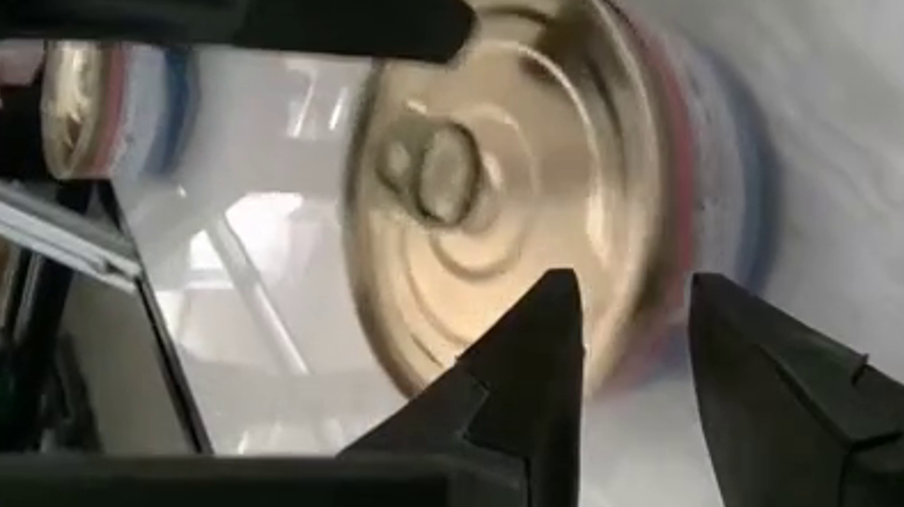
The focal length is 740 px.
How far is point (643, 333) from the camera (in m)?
0.122
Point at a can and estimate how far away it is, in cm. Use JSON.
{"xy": [551, 154], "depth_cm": 12.8}
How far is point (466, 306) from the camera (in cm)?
13.9
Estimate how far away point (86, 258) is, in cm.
40.3
